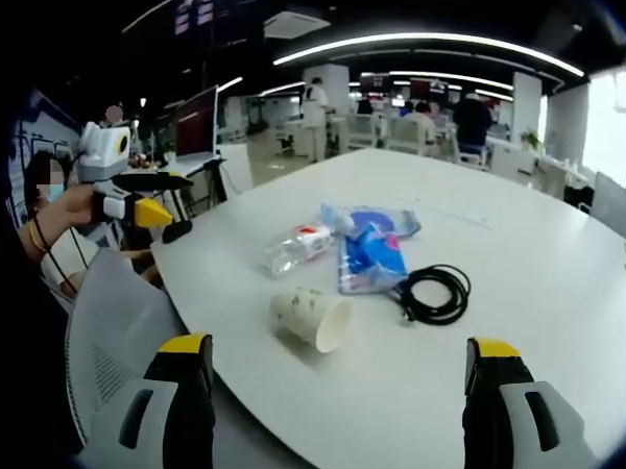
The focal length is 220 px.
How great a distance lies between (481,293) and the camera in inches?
10.44

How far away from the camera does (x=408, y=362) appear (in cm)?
20.8

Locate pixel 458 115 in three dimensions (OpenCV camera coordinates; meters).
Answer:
(1.577, -1.368, 1.798)

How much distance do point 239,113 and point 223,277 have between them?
18.549ft

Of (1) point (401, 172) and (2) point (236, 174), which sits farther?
(2) point (236, 174)

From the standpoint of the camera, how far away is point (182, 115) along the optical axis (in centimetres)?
67.6

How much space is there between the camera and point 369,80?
2.893 meters

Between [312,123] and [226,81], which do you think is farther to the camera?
[226,81]

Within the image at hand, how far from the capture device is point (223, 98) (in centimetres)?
442.4

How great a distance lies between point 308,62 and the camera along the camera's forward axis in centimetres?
450.9

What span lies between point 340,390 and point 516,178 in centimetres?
330.1

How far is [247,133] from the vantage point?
195.79 inches

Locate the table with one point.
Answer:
(529, 301)

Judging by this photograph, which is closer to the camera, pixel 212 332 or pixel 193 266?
pixel 212 332

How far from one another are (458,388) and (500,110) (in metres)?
6.107

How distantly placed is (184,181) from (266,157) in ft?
15.138

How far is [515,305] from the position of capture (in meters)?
0.224

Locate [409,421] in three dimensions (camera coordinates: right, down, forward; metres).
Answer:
(0.092, 0.191, 0.147)
